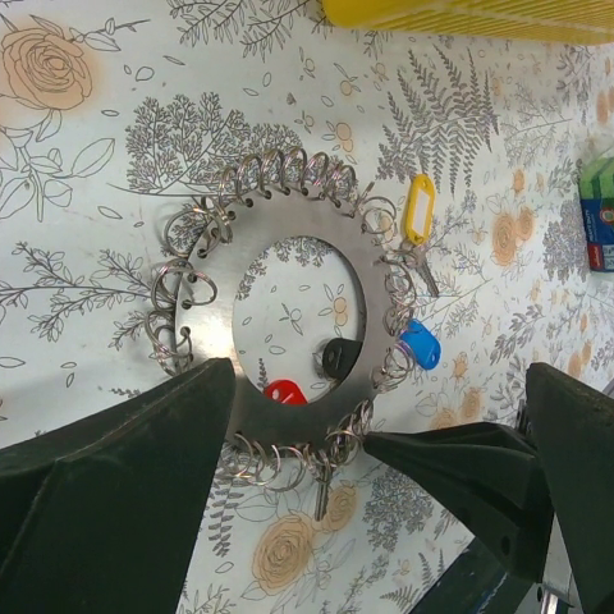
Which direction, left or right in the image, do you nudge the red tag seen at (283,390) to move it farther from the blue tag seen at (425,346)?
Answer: Left.
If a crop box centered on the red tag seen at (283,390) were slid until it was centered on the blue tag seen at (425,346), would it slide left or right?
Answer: Right.
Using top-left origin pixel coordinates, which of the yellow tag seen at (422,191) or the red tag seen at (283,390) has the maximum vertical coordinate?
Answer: The red tag.
